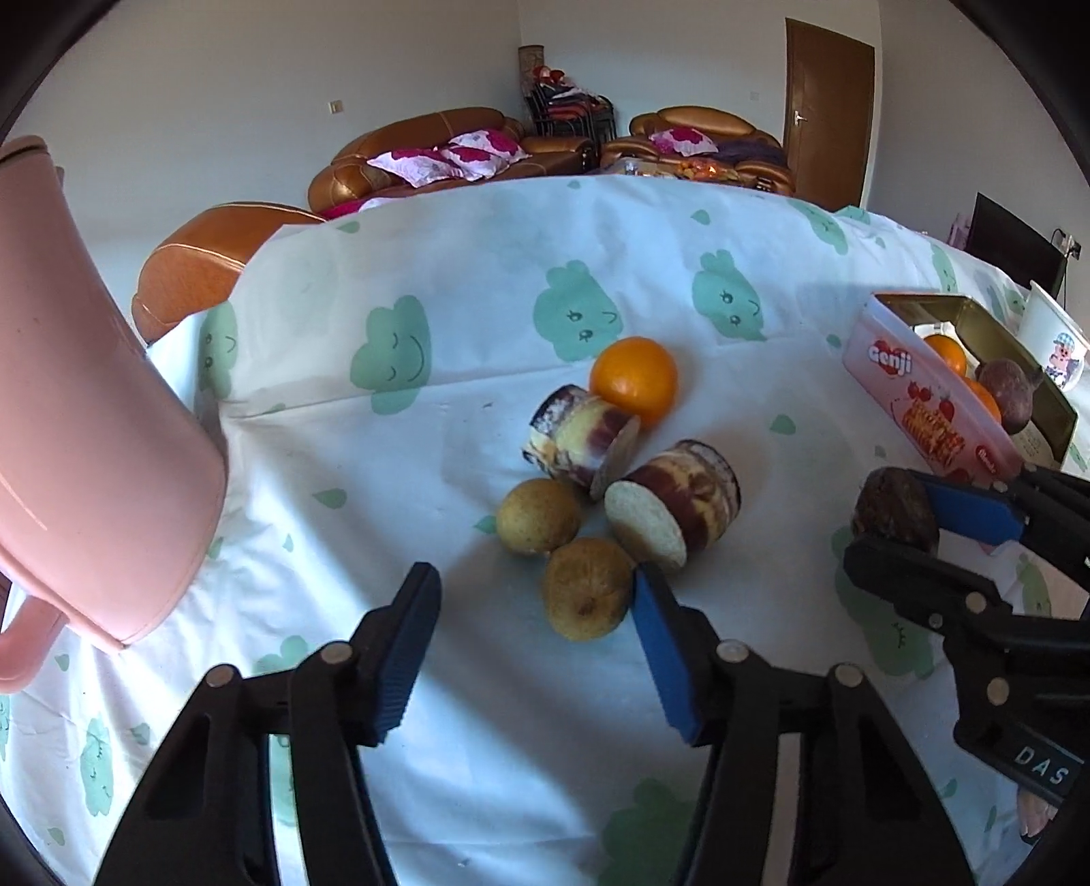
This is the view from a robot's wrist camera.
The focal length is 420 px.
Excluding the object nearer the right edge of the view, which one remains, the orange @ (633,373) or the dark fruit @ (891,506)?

the orange

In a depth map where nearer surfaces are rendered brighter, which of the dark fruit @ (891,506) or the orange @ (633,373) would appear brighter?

the dark fruit

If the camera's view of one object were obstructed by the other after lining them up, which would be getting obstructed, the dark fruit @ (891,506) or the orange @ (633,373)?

the orange

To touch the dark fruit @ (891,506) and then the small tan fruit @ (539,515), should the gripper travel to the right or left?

left

